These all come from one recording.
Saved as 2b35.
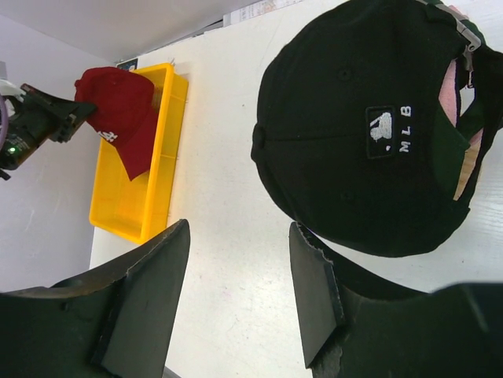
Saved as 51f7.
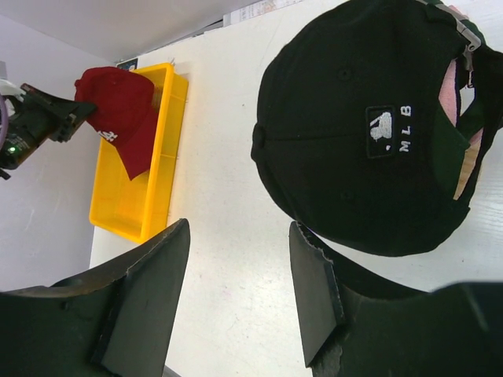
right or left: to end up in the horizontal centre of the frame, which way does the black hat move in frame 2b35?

left

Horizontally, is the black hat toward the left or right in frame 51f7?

right

